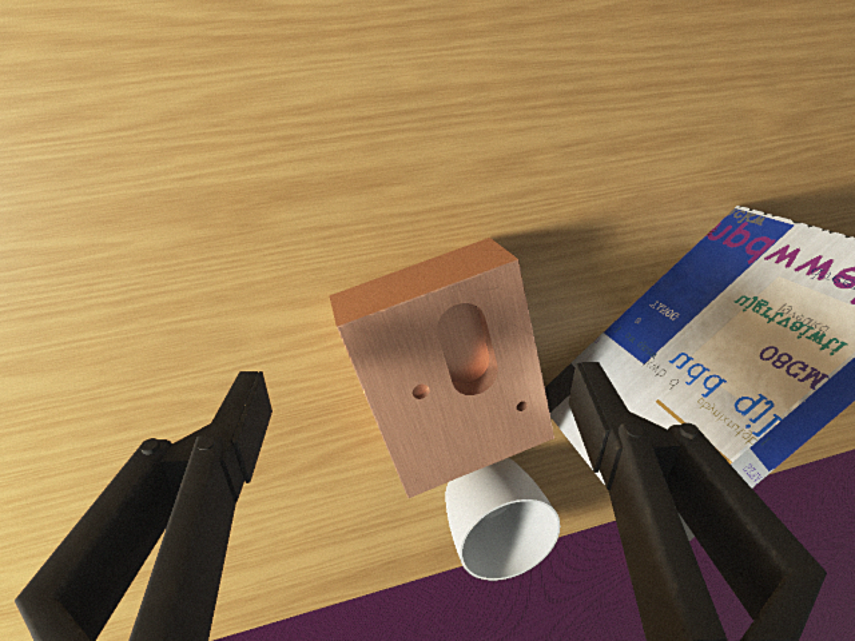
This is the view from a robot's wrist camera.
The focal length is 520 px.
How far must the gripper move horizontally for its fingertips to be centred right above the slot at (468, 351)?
Approx. 0.031 m.
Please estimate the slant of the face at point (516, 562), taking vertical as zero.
Approx. 1 degree.
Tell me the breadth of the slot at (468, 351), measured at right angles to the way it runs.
Approx. 0.021 m.
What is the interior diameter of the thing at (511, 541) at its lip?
Approx. 0.052 m.
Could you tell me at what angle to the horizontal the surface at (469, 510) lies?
Approx. 88 degrees.
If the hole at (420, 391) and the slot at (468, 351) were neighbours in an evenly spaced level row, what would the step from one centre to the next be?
Approx. 0.026 m.
